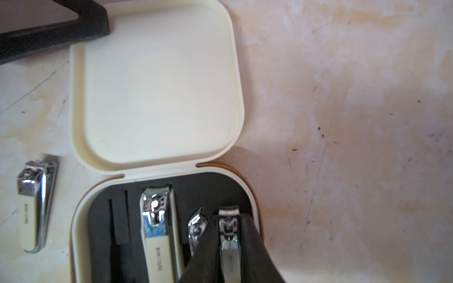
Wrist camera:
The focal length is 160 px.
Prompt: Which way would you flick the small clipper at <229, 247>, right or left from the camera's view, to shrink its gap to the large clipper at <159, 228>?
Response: Left.

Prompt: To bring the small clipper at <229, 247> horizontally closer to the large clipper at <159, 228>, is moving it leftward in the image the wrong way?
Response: No.

